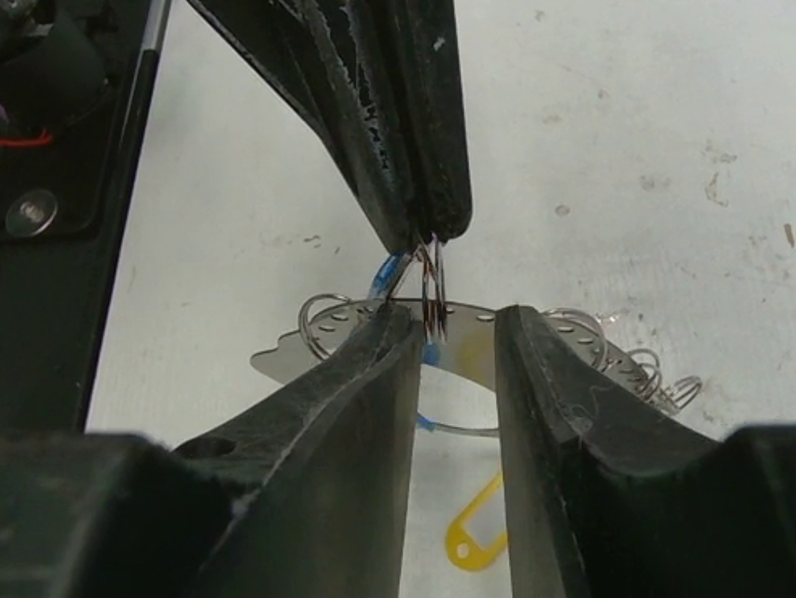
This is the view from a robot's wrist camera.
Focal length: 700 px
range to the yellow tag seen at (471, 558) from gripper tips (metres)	0.177
